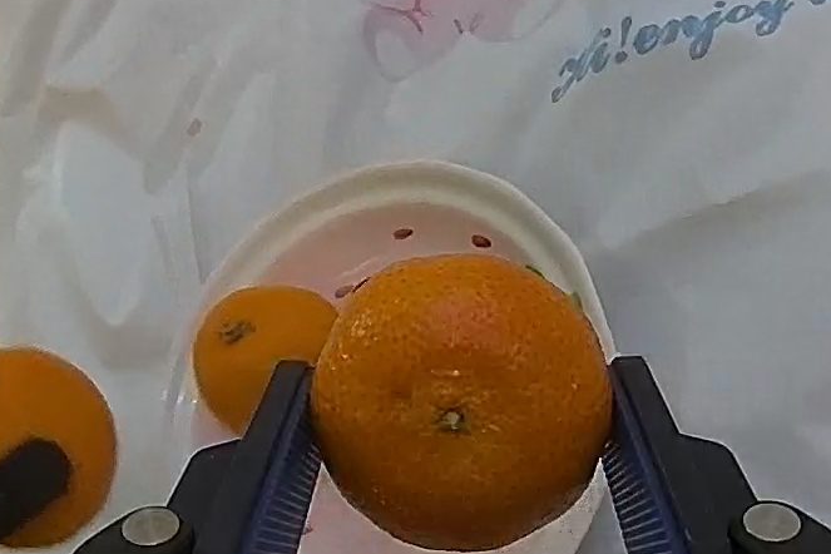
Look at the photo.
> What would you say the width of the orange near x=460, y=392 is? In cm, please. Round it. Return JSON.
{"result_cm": 4}
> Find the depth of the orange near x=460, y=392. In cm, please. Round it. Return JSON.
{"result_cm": 10}
